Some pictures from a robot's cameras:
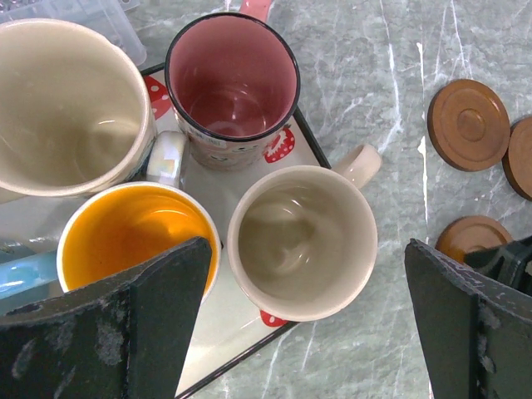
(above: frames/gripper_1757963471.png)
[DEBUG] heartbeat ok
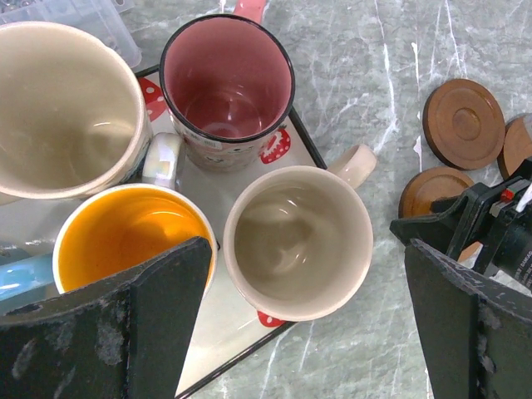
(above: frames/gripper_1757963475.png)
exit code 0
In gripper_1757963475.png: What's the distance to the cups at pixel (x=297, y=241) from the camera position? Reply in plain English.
Close to 341 mm.
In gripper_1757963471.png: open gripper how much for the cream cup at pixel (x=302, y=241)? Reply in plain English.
My estimate is 90 mm.
